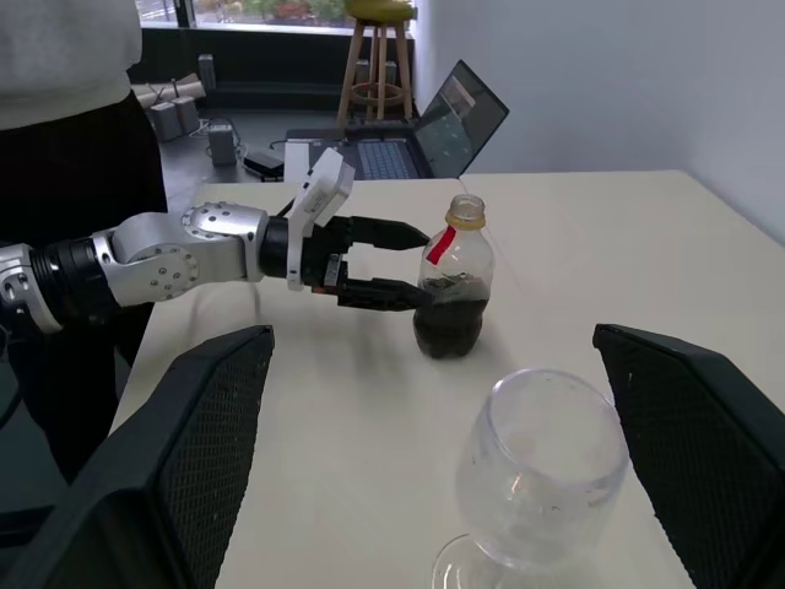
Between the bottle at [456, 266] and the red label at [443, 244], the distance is 21 millimetres.
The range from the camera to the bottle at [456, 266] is 393 millimetres.
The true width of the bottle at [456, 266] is 61 millimetres.
